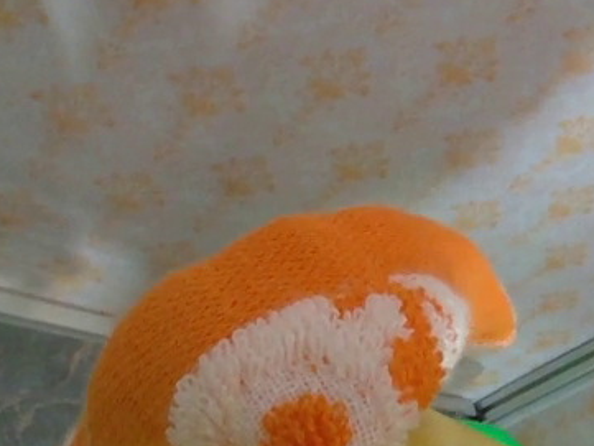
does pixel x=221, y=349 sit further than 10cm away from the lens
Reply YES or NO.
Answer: NO
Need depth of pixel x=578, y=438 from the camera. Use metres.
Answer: About 0.836m from the camera.
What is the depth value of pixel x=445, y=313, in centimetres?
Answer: Roughly 8.2cm.
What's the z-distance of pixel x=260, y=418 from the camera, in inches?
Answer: Looks like 2.9in.
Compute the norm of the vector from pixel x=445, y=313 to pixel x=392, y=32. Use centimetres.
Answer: They're about 38.0cm apart.
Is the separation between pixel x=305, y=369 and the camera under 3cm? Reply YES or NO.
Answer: NO
